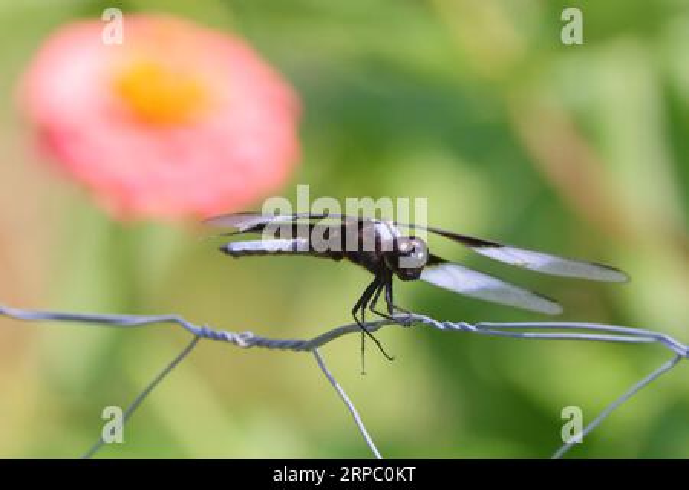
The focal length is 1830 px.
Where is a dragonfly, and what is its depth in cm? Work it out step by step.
Location: (401, 259)
Edges: (205, 222), (625, 280)
Size in pixels = √((625 - 205)² + (280 - 222)²) = 424 px
Physical size ≈ 6.0 cm
Distance = focal length · physical size / size in pixels = 1830 · 6.0 / 424 = 25.9 cm
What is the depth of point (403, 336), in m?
0.35
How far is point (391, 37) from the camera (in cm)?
36.0
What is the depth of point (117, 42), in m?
0.34
